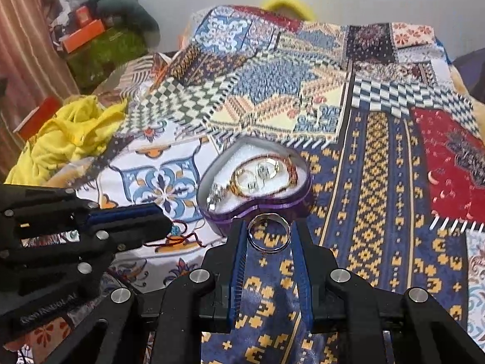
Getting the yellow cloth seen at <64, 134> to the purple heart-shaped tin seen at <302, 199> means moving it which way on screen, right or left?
right
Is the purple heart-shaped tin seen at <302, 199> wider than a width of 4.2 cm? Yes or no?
yes
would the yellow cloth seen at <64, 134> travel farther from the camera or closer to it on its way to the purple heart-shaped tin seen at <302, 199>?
closer
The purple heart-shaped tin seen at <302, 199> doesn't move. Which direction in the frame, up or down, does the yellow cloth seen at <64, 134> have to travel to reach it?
down
